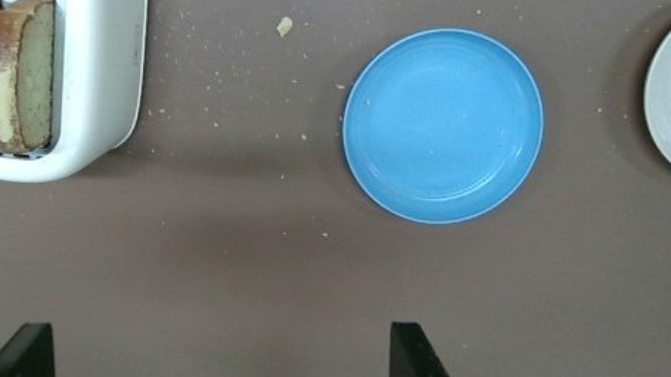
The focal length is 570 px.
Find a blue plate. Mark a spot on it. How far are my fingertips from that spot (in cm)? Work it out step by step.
Where the fingertips would meet: pixel (224, 335), depth ≈ 16.4 cm
Blue plate: pixel (443, 117), depth ≈ 58.4 cm
Ahead = object depth − fingertip depth = 58.4 − 16.4 = 42.0 cm
Right of the fingertips ≈ 19.7 cm
Down from the fingertips ≈ -6.5 cm
Straight-line distance = √(ahead² + right² + down²) = √(42.0² + 19.7² + (-6.5)²) = 46.8 cm
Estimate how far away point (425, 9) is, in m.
0.57
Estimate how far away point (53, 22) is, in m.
0.43
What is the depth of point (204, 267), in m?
0.63
